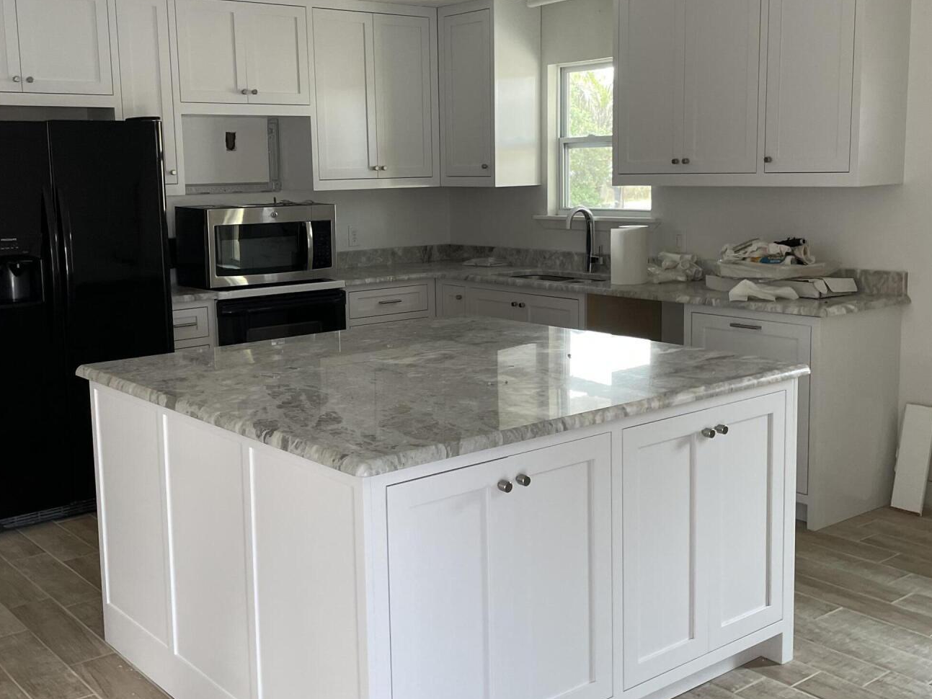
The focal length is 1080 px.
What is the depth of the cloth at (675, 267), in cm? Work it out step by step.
Edge pixels: (647, 269), (702, 267)
Physical size: about 27.5 cm
Apparent size = sqrt((702 - 647)^2 + (269 - 267)^2) = 55 px
Depth = focal length * physical size / apparent size = 1080 * 27.5 / 55 = 540.0 cm
